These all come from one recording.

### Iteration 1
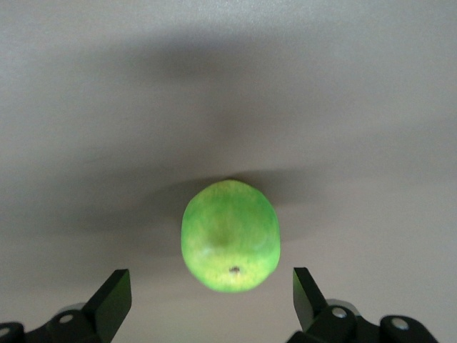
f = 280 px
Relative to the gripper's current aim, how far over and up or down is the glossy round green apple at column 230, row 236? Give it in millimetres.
right by 11 mm / up by 13 mm

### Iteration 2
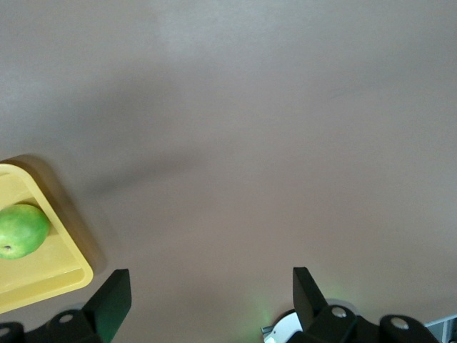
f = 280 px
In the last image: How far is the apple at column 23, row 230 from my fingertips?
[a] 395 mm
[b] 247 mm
a
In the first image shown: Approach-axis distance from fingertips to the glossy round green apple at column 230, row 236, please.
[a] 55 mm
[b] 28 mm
b
